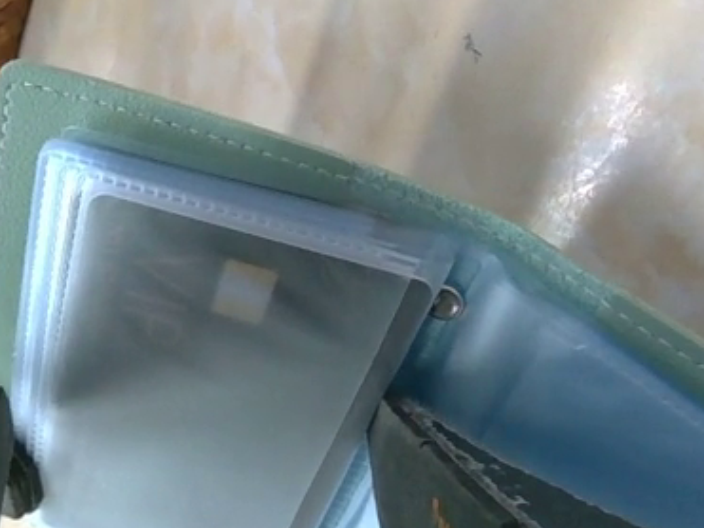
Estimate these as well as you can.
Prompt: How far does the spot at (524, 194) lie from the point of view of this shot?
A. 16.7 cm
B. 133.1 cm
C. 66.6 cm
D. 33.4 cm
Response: A

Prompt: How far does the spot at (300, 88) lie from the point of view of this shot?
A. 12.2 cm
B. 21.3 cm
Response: B

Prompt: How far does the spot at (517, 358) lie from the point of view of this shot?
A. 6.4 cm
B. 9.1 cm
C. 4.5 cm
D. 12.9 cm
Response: D

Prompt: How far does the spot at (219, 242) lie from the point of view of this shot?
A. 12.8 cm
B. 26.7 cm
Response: A

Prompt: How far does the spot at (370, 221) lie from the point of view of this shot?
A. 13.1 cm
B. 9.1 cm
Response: A

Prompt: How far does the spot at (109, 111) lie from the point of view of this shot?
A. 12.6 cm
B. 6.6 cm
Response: A

